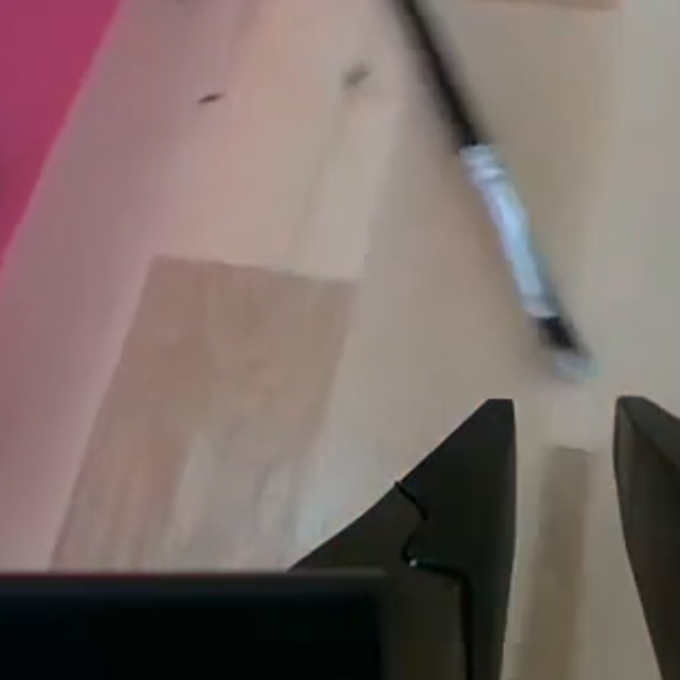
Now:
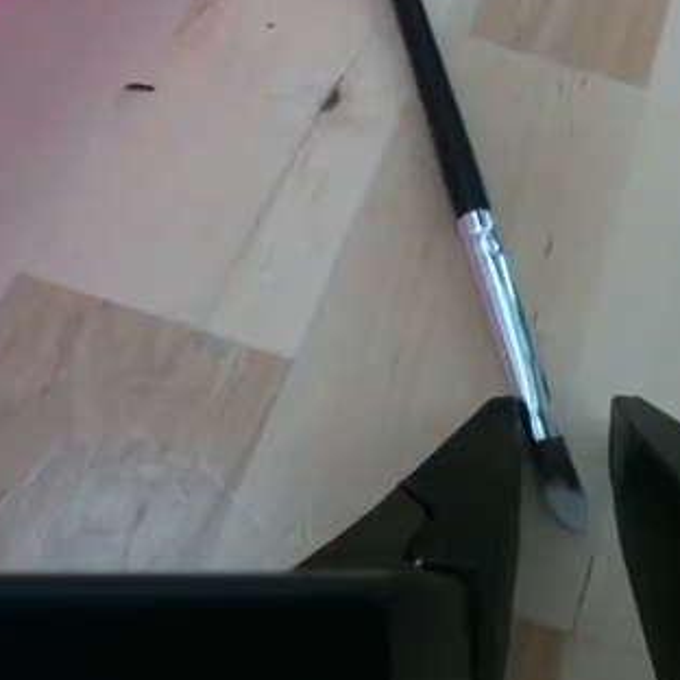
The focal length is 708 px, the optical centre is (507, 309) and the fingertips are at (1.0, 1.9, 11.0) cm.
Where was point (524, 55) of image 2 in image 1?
[506, 4]
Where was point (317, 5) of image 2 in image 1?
[331, 0]
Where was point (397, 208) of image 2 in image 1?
[417, 155]
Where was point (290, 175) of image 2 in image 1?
[333, 143]
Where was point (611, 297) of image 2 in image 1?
[599, 196]
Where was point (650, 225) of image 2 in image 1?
[627, 130]
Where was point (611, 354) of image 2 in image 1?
[604, 243]
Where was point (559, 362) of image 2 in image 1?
[562, 256]
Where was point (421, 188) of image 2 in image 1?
[432, 135]
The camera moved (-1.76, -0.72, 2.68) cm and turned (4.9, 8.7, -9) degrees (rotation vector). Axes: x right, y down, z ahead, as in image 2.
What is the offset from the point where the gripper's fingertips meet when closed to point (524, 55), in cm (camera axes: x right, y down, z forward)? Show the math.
Match in image 1: (506, 4)
Lens distortion: small
With the camera's turn undone = (506, 4) rotated by (-4.9, -8.7, 9) degrees = (442, 67)
Shift in x = 442 - 524 = -82 px
Pixels from centre = 442 - 507 = -65 px
Depth = (focal length * move right - pixels from centre * move ahead) / shift = (708 * (-1.76) - (-65) * 2.68) / (-82) = (-1246.08 - (-174.2)) / (-82) = -1071.88 / (-82) = 13.1 cm
Right of the camera = (x - centre x) * depth / focal length = (524 - 507) * 13.1 / 708 = 0.3 cm
Down from the camera = (y - centre y) * depth / focal length = (55 - 309) * 13.1 / 708 = -4.7 cm
From the fingertips = (right, down, depth) - fingertips = (0.3, -4.7, 13.1) - (1.0, 1.9, 11.0) = (-0.7, -6.6, 2.1) cm
Is that point where the fingertips would close? no
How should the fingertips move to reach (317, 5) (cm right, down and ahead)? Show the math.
Match in image 1: (331, 0)
Lens distortion: small
With the camera's turn undone = (331, 0) rotated by (-4.9, -8.7, 9) degrees = (268, 26)
Shift in x = 268 - 317 = -49 px
Pixels from centre = 268 - 507 = -239 px
Depth = (focal length * move right - pixels from centre * move ahead) / shift = (708 * (-1.76) - (-239) * 2.68) / (-49) = (-1246.08 - (-640.52)) / (-49) = -605.56 / (-49) = 12.4 cm
Right of the camera = (x - centre x) * depth / focal length = (317 - 507) * 12.4 / 708 = -3.3 cm
Down from the camera = (y - centre y) * depth / focal length = (5 - 309) * 12.4 / 708 = -5.3 cm
From the fingertips = (right, down, depth) - fingertips = (-3.3, -5.3, 12.4) - (1.0, 1.9, 11.0) = (-4.3, -7.2, 1.4) cm
Is that point where the fingertips would close? no
